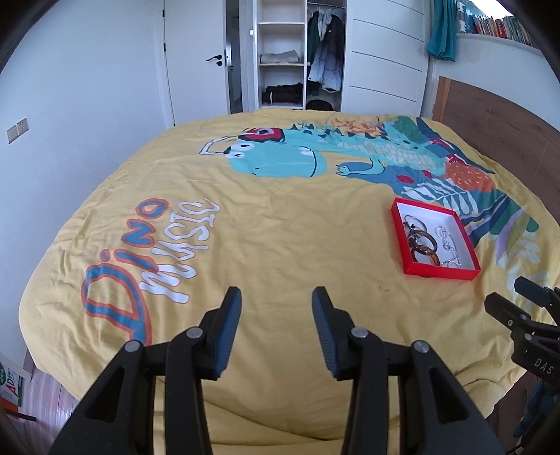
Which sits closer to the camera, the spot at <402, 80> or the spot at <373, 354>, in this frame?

the spot at <373, 354>

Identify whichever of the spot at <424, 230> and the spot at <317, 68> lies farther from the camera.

the spot at <317, 68>

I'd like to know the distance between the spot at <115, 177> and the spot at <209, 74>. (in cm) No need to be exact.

144 centimeters

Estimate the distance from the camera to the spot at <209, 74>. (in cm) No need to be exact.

146 centimeters

